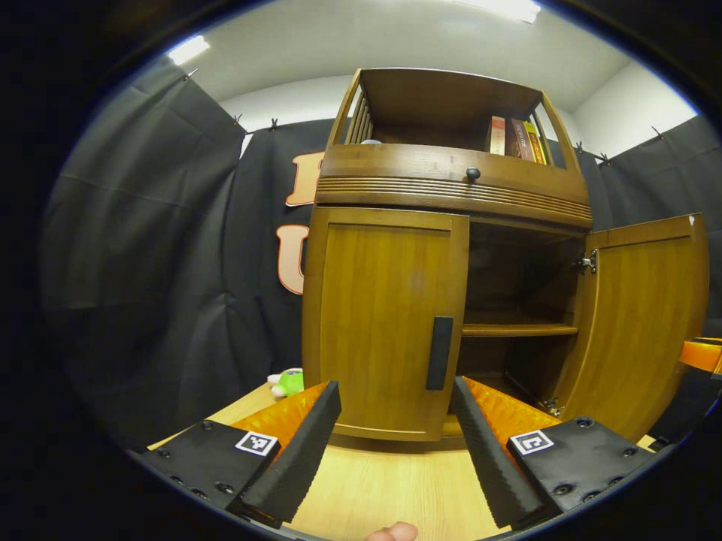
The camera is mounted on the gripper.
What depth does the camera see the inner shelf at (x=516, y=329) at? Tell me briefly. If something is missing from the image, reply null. Depth: 39.9 cm.
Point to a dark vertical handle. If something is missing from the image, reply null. (x=439, y=353)
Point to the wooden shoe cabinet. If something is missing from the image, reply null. (x=452, y=191)
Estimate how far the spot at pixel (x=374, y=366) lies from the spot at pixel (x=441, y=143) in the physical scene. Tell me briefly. Around 97.0 cm.
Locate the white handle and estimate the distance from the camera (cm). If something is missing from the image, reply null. null
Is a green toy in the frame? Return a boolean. true
